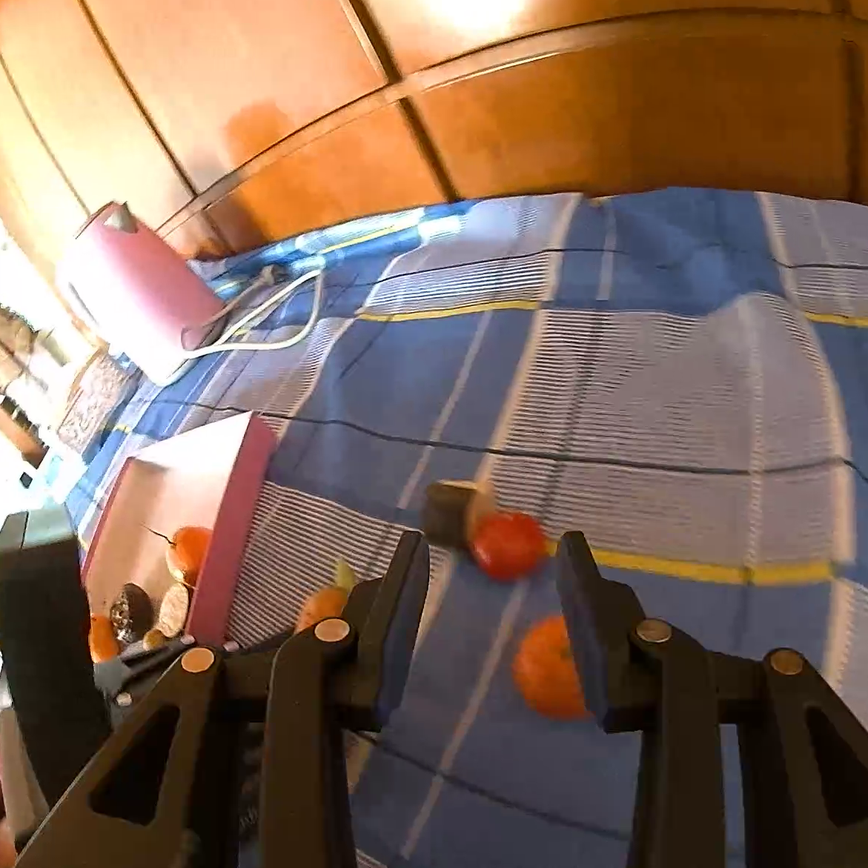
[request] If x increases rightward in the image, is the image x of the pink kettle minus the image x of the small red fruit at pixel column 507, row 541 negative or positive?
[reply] Negative
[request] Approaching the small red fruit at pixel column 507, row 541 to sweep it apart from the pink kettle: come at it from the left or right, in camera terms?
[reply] Left
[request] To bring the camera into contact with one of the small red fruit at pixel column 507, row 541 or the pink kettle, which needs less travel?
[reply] The small red fruit
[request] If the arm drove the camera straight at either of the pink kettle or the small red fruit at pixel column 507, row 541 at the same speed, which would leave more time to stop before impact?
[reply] The pink kettle
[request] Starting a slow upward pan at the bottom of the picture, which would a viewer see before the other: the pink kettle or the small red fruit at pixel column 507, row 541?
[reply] The small red fruit
